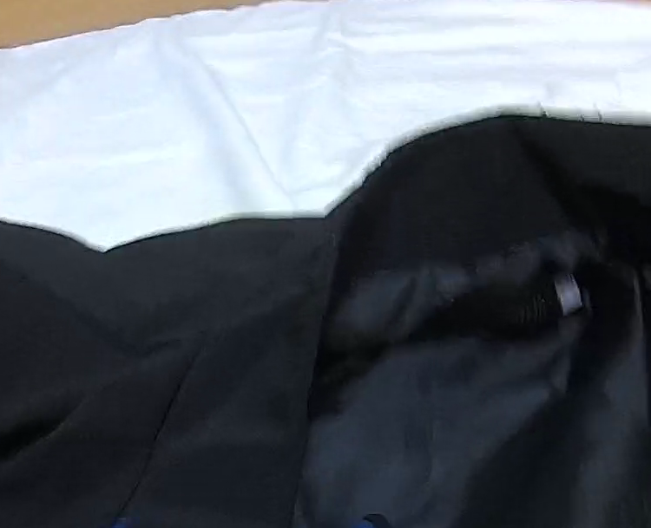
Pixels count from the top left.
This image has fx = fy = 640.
Query: Which is farther away in this picture, pixel (154, 14) or pixel (416, 172)?
Result: That's pixel (154, 14).
Query: is pixel (352, 385) closer than 8 centimetres to the camera
Result: no
Query: Tell me if pixel (308, 2) is beyond 40 centimetres from the camera.
Result: yes
Query: Would pixel (5, 0) be farther from the viewpoint than pixel (568, 143)?
Result: yes
Query: Pixel (205, 14) is less than 100 centimetres from camera, true?
Result: yes
Query: Please estimate how far pixel (308, 2) lies from pixel (154, 14).
Result: Around 13.9 centimetres.
Query: How far is pixel (205, 14) to pixel (568, 143)?
Result: Looks like 41.6 centimetres.
